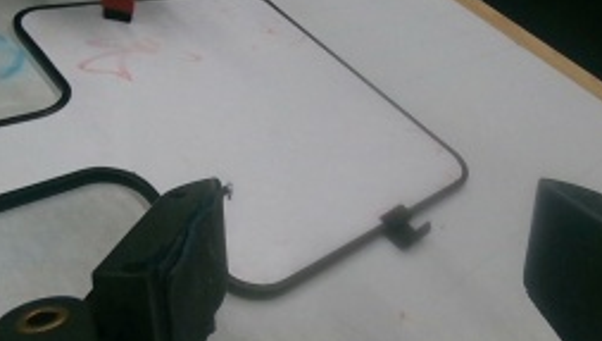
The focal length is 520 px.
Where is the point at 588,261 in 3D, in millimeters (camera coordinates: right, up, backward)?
(47, -15, -80)

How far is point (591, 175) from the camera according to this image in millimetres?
317

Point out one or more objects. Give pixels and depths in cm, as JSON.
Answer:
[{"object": "board", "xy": [227, 118], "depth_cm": 25.5}, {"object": "red scribble", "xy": [120, 56], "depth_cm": 26.8}]

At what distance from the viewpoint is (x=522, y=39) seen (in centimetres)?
51.6

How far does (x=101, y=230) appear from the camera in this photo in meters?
0.192

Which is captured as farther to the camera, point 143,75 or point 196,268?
point 143,75

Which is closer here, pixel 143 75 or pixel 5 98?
pixel 5 98

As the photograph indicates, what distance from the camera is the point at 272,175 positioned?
233 millimetres

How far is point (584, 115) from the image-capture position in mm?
376

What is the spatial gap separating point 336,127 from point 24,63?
150mm

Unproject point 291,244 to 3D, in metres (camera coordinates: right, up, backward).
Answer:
(-0.003, -0.030, -0.206)

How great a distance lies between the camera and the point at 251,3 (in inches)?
13.86

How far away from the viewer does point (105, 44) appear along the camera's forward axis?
0.273 m

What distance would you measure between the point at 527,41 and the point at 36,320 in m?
0.541

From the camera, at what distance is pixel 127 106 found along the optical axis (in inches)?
9.50

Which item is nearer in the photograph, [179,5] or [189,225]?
[189,225]

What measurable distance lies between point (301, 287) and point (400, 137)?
0.121 m

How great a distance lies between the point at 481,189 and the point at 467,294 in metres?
0.077
